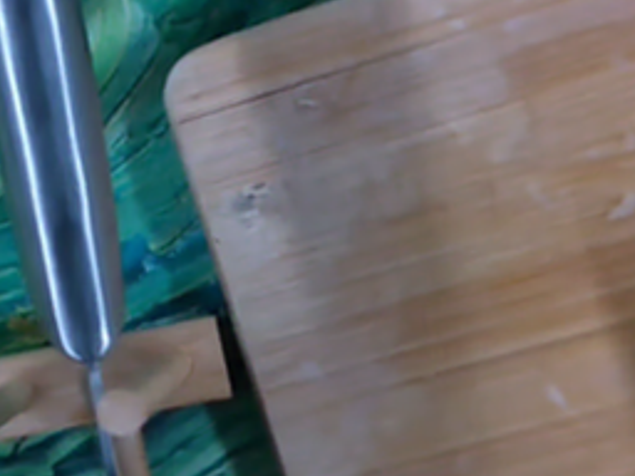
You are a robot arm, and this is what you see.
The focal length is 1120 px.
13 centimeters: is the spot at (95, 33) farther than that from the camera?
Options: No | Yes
Yes
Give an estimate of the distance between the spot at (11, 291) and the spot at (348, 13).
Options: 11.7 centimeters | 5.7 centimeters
11.7 centimeters
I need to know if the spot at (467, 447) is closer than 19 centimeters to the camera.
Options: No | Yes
No
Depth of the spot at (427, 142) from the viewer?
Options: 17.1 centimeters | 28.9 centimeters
28.9 centimeters
